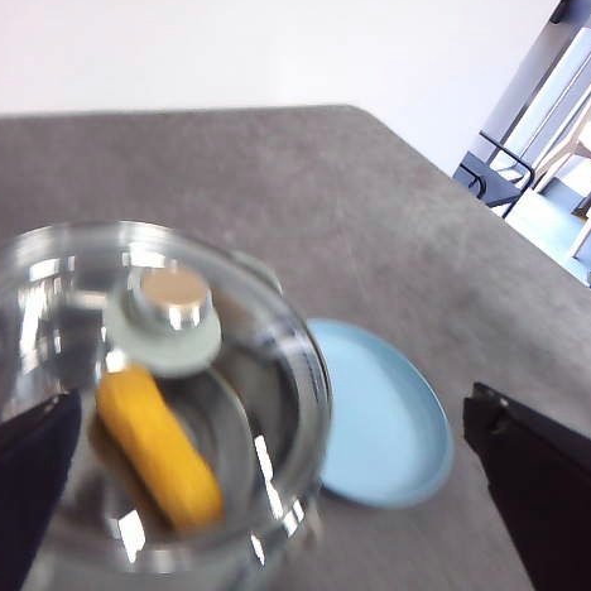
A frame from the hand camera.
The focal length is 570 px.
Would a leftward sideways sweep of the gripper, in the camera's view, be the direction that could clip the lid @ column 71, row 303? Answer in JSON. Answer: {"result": "yes"}
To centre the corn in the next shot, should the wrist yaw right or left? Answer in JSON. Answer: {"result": "left"}
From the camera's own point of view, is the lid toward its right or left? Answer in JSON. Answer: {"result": "left"}
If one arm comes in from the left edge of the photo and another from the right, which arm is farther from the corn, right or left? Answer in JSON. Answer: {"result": "right"}
